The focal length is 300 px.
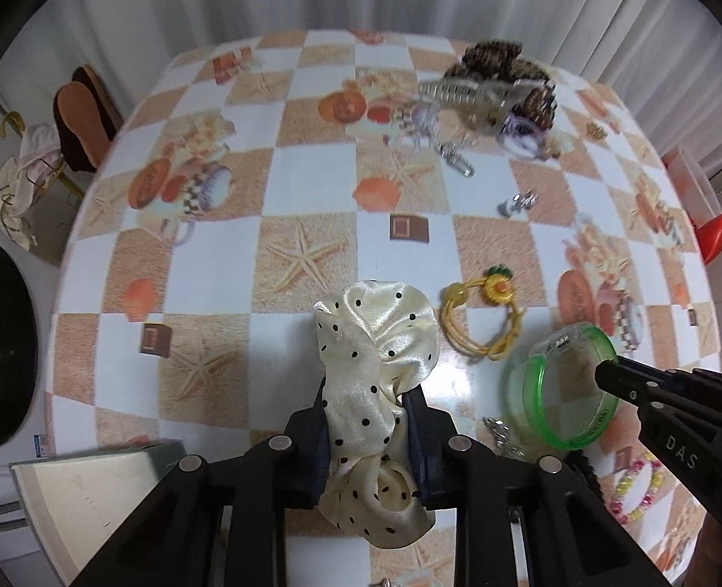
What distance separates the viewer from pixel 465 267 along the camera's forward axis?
7.11 inches

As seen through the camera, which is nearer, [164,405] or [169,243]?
[164,405]

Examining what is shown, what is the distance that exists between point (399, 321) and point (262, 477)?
0.076 m

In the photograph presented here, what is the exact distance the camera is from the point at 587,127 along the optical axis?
9.96 inches

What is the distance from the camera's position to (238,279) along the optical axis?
0.563ft

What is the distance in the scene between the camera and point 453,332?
16.6 cm

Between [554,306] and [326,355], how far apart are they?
0.161 meters

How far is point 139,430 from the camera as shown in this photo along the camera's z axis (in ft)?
0.448

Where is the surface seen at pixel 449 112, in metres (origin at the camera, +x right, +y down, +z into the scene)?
(0.079, -0.168, 0.231)

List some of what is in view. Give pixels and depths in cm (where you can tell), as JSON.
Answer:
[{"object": "sunflower charm", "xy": [482, 318], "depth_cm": 17.0}, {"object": "bead bracelet", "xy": [636, 492]}]

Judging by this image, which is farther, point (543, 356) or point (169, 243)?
point (169, 243)

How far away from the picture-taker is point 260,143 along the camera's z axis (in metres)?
0.208

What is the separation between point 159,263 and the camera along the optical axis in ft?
0.563

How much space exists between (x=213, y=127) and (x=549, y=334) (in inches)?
12.31

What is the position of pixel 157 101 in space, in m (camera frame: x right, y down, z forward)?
(-0.234, -0.224, 0.231)

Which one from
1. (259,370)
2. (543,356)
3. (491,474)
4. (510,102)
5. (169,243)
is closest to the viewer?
(491,474)

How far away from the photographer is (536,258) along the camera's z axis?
185 millimetres

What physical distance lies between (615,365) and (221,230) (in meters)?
0.261
